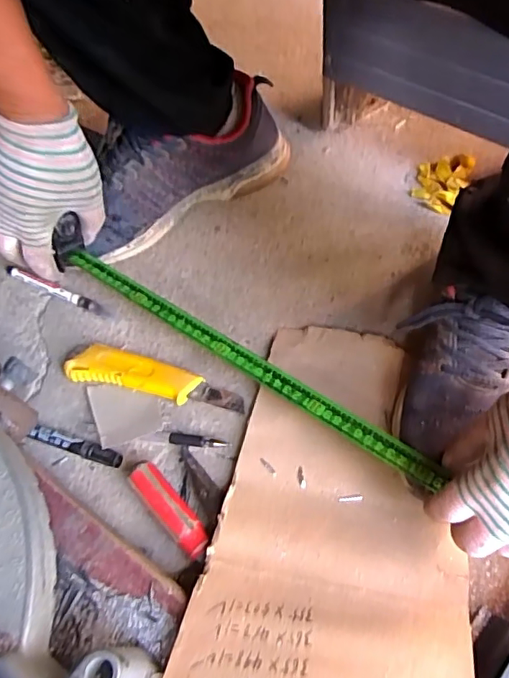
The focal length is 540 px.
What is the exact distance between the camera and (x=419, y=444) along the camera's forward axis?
0.401 m

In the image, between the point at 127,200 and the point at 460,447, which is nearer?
the point at 460,447

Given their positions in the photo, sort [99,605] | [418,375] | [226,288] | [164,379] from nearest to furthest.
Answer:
[99,605] < [418,375] < [164,379] < [226,288]

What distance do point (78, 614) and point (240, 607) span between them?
0.113 meters

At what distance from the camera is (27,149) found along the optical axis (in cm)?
47.1

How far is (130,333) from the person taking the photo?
0.543 meters

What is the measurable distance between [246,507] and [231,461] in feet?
0.162

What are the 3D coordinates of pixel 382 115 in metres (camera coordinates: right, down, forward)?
(0.158, -0.271, 0.684)

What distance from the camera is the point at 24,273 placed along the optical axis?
58.1cm

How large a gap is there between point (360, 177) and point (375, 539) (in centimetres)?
41.4

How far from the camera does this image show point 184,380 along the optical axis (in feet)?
1.588

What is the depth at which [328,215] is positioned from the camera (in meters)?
0.602

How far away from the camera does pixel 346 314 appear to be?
1.718 feet

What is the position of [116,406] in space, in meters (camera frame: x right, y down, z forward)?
(-0.123, 0.062, 0.492)

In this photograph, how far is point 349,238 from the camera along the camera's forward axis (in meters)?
0.581

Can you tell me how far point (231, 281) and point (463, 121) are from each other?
0.268m

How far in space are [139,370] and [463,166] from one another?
421mm

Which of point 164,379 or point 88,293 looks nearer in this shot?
point 164,379

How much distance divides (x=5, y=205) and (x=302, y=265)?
0.274 m

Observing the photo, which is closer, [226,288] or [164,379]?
[164,379]

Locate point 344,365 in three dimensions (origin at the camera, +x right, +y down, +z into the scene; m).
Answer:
(0.082, 0.025, 0.487)

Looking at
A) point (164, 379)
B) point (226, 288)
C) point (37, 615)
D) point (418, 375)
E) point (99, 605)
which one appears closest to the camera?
point (37, 615)

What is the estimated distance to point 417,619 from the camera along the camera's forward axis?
1.105 feet
